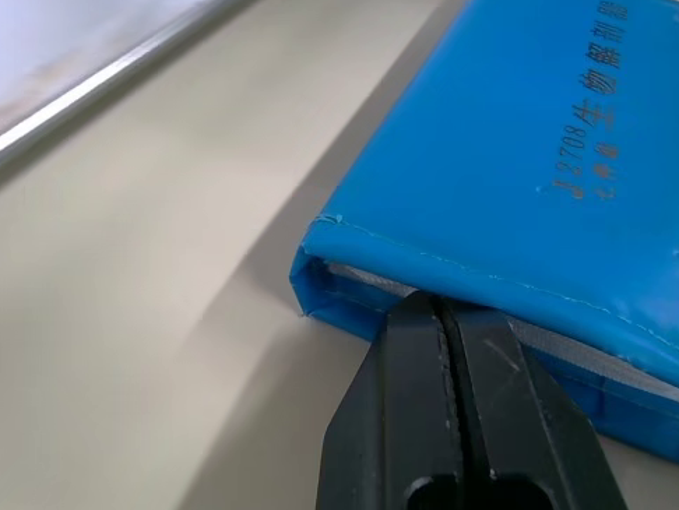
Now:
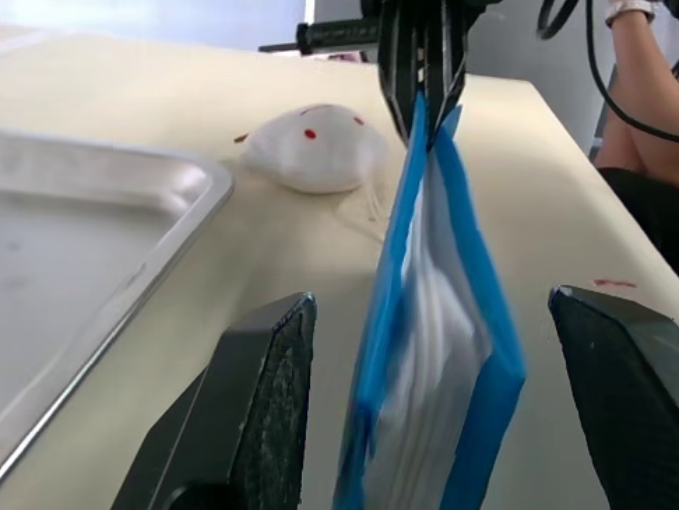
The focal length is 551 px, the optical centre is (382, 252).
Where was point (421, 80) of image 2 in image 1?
out of view
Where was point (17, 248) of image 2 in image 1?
out of view
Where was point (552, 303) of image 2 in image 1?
on the gripper
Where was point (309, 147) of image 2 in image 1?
out of view
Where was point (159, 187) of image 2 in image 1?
out of view
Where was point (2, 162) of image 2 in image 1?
out of view
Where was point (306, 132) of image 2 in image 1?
out of view
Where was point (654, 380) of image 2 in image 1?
on the gripper
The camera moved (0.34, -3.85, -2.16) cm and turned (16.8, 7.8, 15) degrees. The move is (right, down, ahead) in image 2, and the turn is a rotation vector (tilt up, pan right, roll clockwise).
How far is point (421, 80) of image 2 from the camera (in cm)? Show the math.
In image 1: out of view, so can't triangulate
Estimated depth ≈ 21.0 cm
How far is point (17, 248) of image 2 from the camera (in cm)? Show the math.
In image 1: out of view, so can't triangulate
Estimated depth ≈ 25.3 cm
